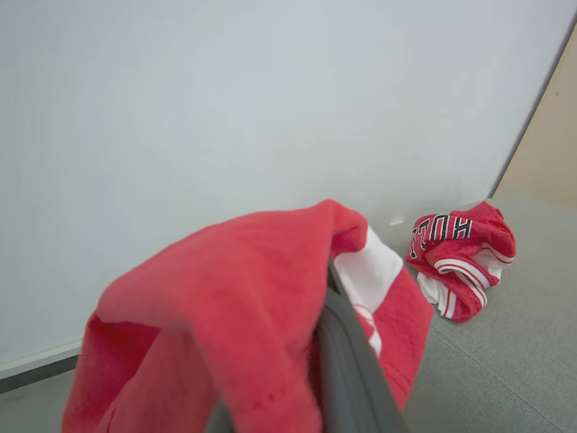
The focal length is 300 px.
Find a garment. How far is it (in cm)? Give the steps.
Position in the image: (462, 246)
Endpoints: (442, 215), (487, 301)
Apparent size = sqrt((487 - 442)^2 + (301 - 215)^2) = 97 px
True size: about 14.6 cm
Depth = focal length * true size / apparent size = 300 * 14.6 / 97 = 45.2 cm
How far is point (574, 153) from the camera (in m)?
1.170
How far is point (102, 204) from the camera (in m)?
0.503
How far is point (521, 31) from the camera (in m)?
1.007
